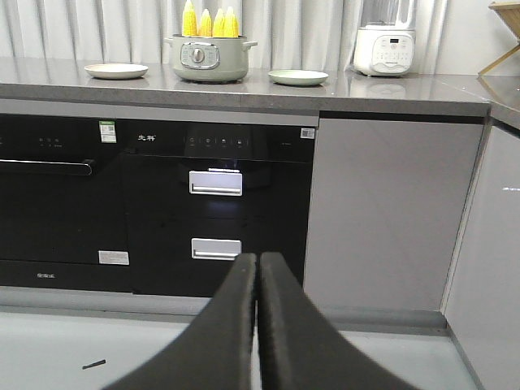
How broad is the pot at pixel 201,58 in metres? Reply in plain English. Best guess: 0.12 m.
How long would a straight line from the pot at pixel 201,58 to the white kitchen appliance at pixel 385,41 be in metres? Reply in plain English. Best guess: 0.69 m.
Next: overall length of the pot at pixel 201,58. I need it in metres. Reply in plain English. My estimate is 0.24 m.
